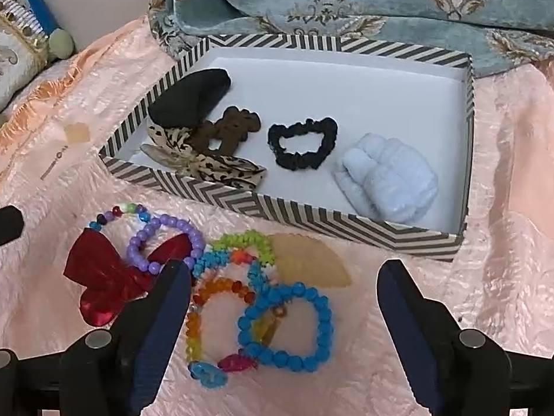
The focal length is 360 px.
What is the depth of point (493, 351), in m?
0.066
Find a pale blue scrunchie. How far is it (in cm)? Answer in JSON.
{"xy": [384, 177], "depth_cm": 23.8}
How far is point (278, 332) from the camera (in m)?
0.219
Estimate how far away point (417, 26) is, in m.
0.400
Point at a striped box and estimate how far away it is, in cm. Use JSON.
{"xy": [404, 239], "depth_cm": 22.5}
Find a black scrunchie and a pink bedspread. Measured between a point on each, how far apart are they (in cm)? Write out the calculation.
Black scrunchie: at (293, 162), depth ≈ 30.6 cm
Pink bedspread: at (547, 204), depth ≈ 22.9 cm
Difference across the image ≈ 20.3 cm
Depth difference = 30.6 - 22.9 = 7.7 cm
Total distance = √(difference across the image² + depth difference²) = √(20.3² + 7.7²) = 21.7 cm
